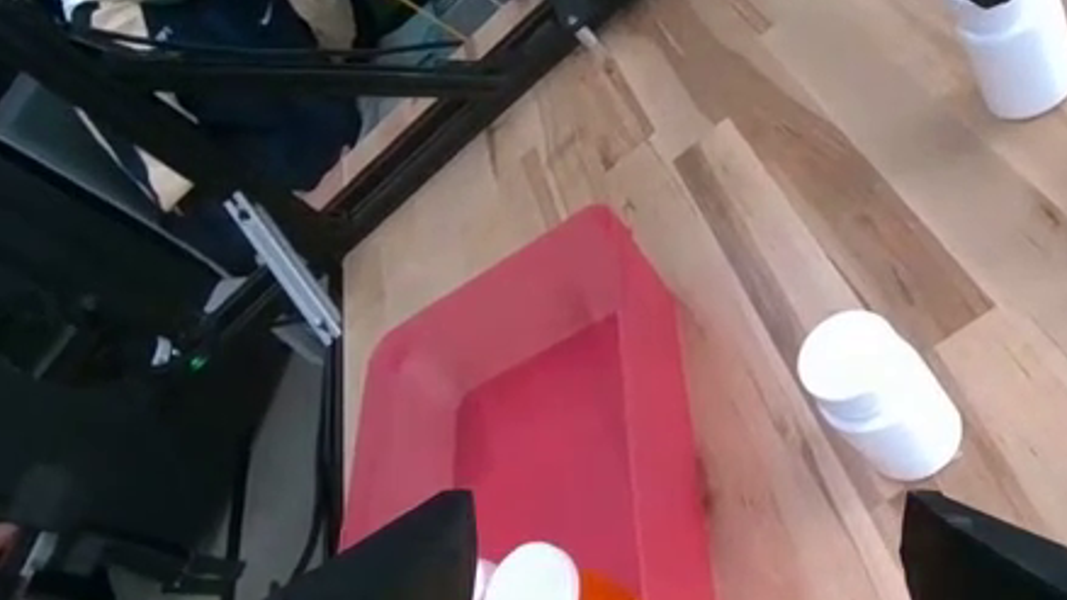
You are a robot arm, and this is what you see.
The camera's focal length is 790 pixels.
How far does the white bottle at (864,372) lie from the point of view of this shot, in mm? around 266 mm
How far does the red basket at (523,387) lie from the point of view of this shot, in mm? around 488 mm
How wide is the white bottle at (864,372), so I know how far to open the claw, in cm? around 3.8 cm
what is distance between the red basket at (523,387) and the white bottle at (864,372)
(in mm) around 264 mm
